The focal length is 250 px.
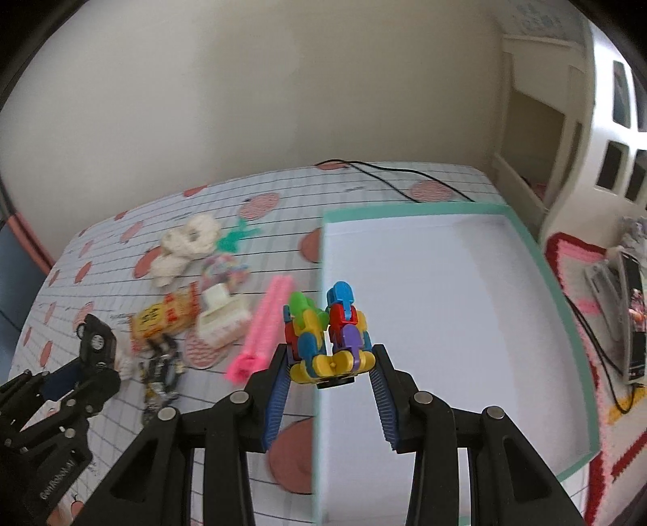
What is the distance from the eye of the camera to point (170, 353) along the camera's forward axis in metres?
0.204

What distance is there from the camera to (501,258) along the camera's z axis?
0.746ft

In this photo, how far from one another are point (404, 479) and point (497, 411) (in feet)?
0.376

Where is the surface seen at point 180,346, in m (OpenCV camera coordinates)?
(-0.154, 0.064, 0.223)

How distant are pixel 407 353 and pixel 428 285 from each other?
2.86 inches

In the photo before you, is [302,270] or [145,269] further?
[145,269]

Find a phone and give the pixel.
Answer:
[635,320]

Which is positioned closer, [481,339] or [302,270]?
[481,339]

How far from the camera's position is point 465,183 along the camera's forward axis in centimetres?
33.1

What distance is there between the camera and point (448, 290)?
215 mm

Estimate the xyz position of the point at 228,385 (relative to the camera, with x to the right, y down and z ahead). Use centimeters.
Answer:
(-8.7, 8.8, 19.3)

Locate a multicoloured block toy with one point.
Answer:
(328, 332)

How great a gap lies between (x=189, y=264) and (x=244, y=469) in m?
0.307

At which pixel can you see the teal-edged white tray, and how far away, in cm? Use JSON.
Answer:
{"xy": [445, 316], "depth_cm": 20.1}

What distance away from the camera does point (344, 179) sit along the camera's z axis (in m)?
0.367

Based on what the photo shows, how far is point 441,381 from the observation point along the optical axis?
168mm

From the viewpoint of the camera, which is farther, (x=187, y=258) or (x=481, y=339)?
(x=187, y=258)

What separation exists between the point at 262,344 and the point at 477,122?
0.543 meters

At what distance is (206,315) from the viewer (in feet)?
0.692

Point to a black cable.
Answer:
[386, 181]

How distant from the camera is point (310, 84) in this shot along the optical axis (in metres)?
0.351
